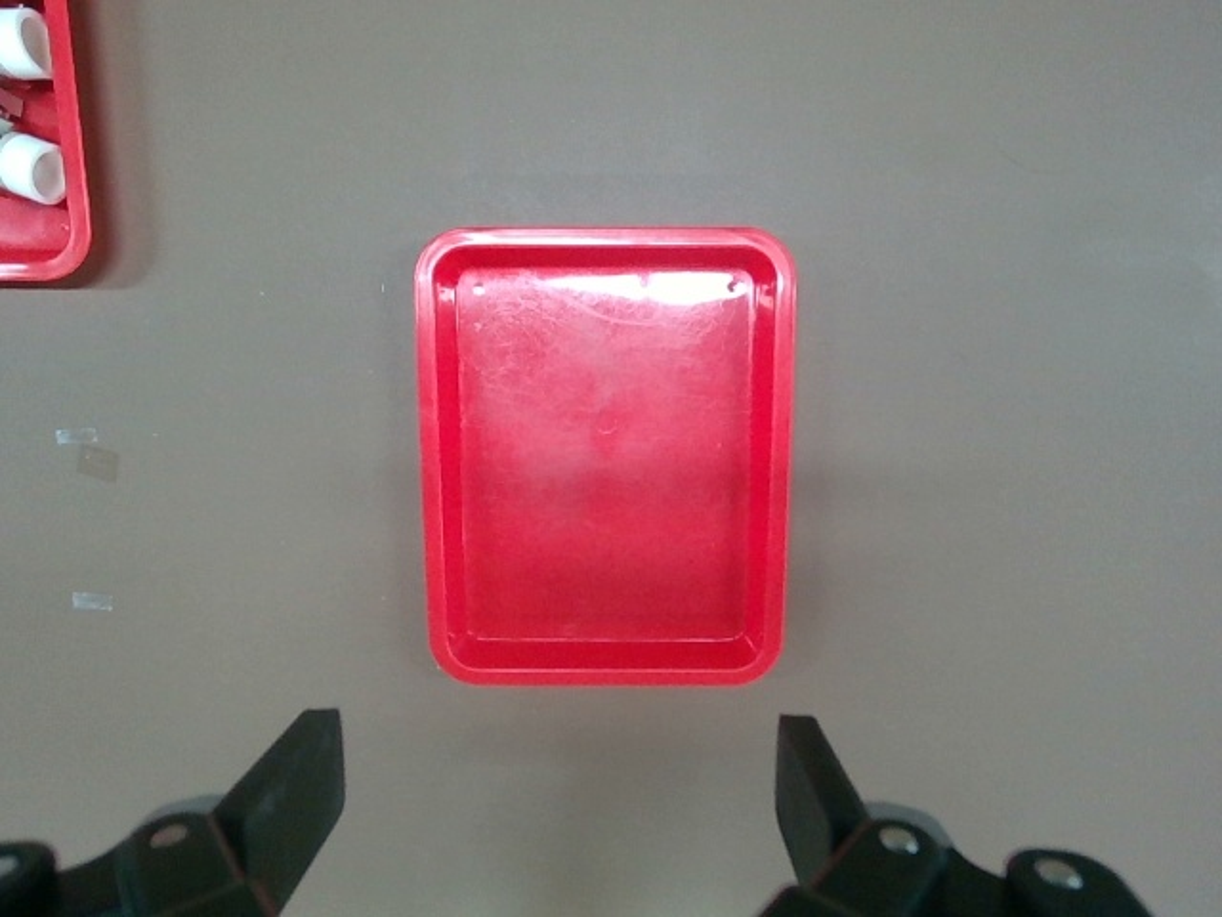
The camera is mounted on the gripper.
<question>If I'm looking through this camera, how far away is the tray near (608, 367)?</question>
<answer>0.548 m</answer>
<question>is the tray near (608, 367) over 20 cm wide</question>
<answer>Yes</answer>
